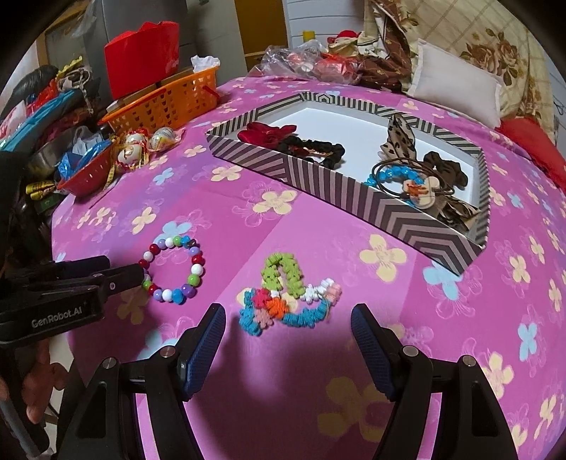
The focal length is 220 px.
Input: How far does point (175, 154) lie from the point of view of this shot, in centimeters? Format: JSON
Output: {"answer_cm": 31.5}
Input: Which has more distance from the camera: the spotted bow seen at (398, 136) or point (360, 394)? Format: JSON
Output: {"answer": "spotted bow seen at (398, 136)"}
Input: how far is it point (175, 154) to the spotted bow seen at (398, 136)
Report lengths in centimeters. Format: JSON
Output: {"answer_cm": 33.7}
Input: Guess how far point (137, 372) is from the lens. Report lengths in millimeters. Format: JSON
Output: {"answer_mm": 62}
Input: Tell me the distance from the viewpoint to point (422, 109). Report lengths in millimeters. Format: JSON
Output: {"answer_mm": 366}
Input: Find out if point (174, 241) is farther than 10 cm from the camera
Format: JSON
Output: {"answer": true}
